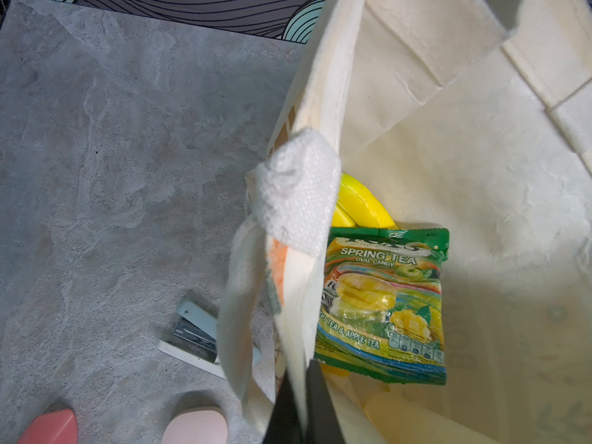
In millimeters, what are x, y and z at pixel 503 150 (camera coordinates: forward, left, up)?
(183, -154, 50)

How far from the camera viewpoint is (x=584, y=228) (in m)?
0.187

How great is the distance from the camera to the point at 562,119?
14.8 centimetres

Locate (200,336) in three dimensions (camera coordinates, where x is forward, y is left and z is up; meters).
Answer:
(0.263, 0.101, -0.114)

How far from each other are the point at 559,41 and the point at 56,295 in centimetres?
44.7

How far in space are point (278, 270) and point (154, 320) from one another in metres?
0.274

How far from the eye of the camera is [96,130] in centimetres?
33.7

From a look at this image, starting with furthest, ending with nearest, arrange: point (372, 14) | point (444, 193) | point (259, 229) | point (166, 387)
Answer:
point (166, 387)
point (444, 193)
point (372, 14)
point (259, 229)

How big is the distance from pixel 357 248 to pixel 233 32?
449 mm

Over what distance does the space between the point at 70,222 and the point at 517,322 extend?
1.602 feet

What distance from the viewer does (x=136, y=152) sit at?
13.34 inches

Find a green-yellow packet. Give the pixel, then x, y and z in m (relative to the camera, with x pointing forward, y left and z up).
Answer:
[384, 303], at (0.203, -0.073, -0.063)

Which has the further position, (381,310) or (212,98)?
(212,98)

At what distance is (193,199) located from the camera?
0.335 m

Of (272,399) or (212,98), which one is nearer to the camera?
(272,399)

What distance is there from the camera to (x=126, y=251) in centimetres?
29.6

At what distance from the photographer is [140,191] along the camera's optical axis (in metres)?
0.323

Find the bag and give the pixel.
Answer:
(487, 192)

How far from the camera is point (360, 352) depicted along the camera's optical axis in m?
0.199
